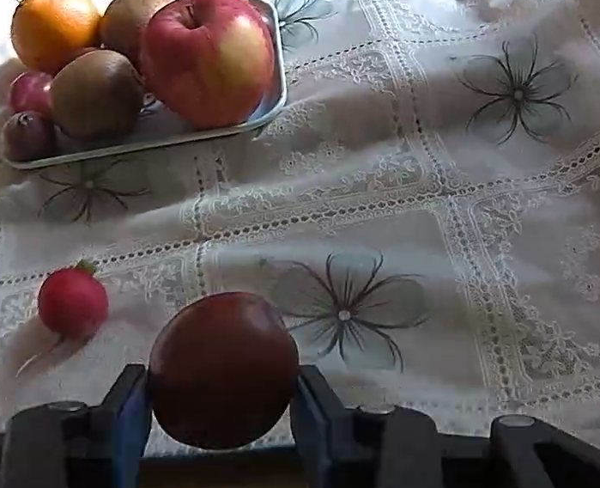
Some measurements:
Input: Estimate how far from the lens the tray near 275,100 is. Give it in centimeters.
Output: 38.3 cm, roughly.
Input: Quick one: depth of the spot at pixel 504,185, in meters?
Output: The spot at pixel 504,185 sits about 0.340 m away.
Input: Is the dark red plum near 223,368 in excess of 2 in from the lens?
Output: Yes.
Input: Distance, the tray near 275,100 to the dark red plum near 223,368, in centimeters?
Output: About 28.2 cm, straight-line.
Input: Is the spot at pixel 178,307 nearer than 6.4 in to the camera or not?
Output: No.
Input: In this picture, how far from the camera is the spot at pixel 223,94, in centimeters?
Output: Estimated at 34.3 cm.
